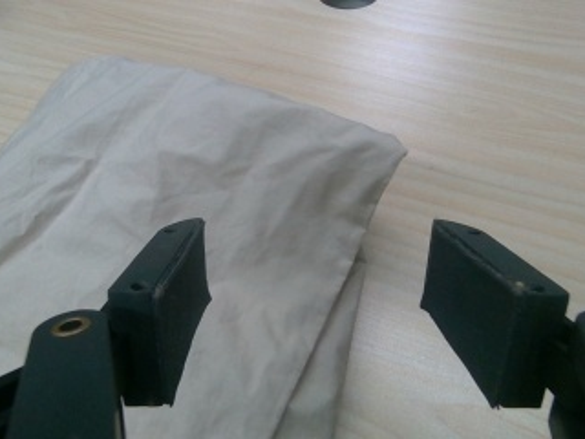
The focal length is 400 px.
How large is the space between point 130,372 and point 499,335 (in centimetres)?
6.7

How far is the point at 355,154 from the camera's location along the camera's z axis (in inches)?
6.16

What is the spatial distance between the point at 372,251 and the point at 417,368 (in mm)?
56

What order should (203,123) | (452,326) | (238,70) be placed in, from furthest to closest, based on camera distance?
(238,70) > (203,123) > (452,326)

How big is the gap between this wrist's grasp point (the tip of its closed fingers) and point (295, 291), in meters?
0.06

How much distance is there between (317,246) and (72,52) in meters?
0.25

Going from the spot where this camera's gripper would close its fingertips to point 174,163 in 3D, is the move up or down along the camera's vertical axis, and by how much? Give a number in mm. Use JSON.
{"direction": "up", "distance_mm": 31}

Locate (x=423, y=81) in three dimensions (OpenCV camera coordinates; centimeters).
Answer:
(8.1, -8.6, 25.0)

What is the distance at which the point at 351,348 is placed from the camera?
17.3 cm

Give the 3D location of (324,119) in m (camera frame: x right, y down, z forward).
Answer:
(0.013, -0.040, 0.161)

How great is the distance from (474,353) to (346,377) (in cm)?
9.6

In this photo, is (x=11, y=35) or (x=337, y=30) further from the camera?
(x=11, y=35)

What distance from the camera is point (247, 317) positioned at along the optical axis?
163 mm

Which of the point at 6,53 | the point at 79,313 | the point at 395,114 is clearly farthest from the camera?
the point at 6,53

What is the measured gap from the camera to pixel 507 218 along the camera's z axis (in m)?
0.20

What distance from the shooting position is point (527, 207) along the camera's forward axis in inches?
7.94

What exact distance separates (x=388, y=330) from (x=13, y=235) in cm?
17.4

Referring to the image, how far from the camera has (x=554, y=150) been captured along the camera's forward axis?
21.8 centimetres

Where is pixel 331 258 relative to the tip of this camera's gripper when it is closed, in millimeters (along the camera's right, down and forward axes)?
(11, 10, 53)

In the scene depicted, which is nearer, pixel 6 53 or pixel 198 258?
pixel 198 258

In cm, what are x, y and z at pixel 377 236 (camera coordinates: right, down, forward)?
(4.2, 0.9, 19.9)

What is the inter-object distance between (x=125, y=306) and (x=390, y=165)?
119 millimetres

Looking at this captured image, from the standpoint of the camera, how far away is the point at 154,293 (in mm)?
67

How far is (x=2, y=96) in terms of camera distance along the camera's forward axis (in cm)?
27.1

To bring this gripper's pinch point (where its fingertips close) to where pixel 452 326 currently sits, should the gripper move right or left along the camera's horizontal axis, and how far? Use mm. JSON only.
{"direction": "right", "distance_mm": 31}

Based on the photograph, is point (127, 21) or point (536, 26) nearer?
point (536, 26)

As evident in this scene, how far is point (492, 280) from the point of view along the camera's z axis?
7.5 centimetres
